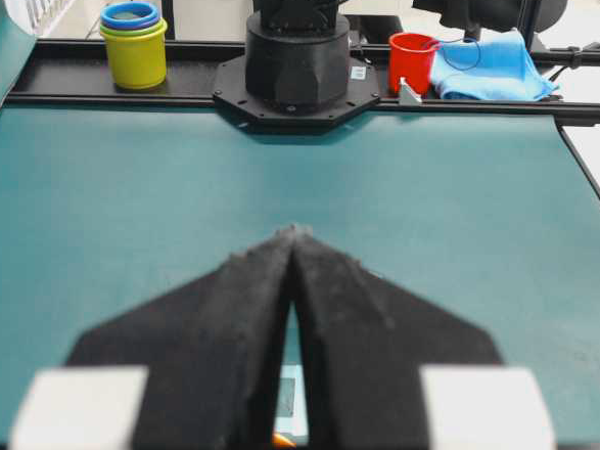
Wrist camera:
1. what is distance of point <585, 407> to the camera
(in centimetres)
About 42.9 cm.
2. Is point <281, 24> further away from the camera than point <423, 129>? Answer yes or no.
No.
3. What depth would a depth sensor at the camera report for point <545, 281>, in centimetres?
About 53.8 cm.
4. From this vantage point, how far off is point <468, 248>, in centimetres?
About 57.4 cm.
